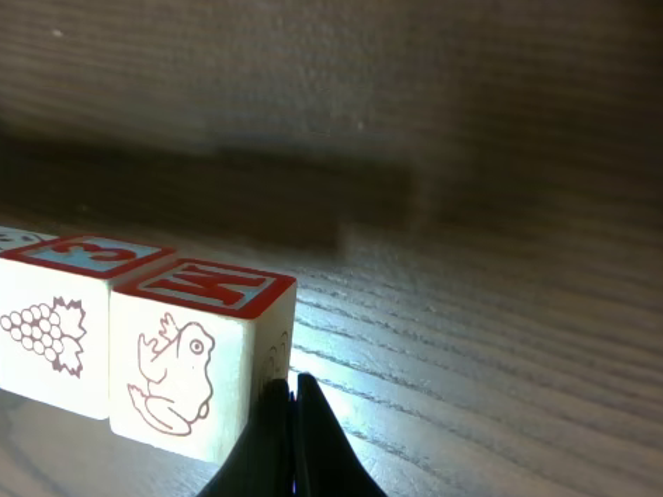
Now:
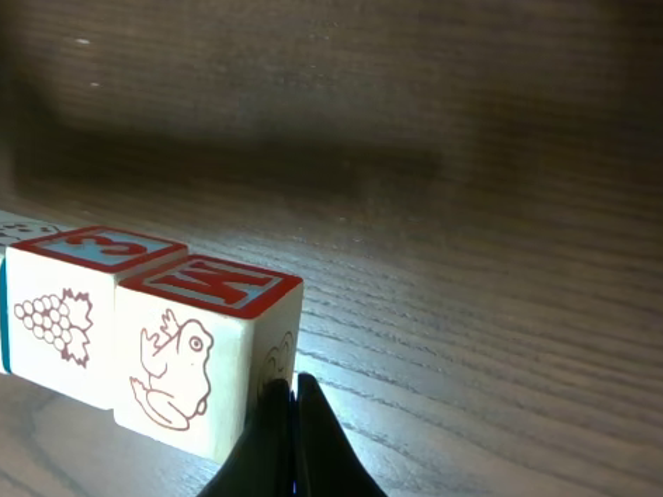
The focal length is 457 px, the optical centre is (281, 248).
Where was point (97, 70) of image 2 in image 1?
[60, 16]
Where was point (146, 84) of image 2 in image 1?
[118, 31]
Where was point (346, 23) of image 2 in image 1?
out of view
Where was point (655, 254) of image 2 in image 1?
out of view
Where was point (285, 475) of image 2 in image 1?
on the gripper
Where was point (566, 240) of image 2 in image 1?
[636, 220]
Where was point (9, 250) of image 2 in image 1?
moved
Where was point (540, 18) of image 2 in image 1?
out of view
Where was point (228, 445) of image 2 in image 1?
on the gripper
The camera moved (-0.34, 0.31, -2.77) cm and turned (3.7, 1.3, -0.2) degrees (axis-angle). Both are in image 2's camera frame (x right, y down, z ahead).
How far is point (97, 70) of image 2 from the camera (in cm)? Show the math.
In image 1: (60, 16)
Lens distortion: small
Without the rotation = (60, 16) rotated by (-3.7, -1.3, 0.2) degrees = (55, 49)
Shift in x = 55 - 97 = -42 px
Pixels from centre = 55 - 281 = -226 px
Depth = (focal length × move right - pixels from centre × move ahead) / shift = (457 × (-0.34) - (-226) × (-2.77)) / (-42) = (-155.38 - 626.02) / (-42) = -781.4 / (-42) = 18.6 cm
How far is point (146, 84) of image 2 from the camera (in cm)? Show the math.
In image 1: (118, 31)
Lens distortion: small
Without the rotation = (118, 31) rotated by (-3.7, -1.3, 0.2) degrees = (112, 64)
Shift in x = 112 - 146 = -34 px
Pixels from centre = 112 - 281 = -169 px
Depth = (focal length × move right - pixels from centre × move ahead) / shift = (457 × (-0.34) - (-169) × (-2.77)) / (-34) = (-155.38 - 468.13) / (-34) = -623.51 / (-34) = 18.3 cm
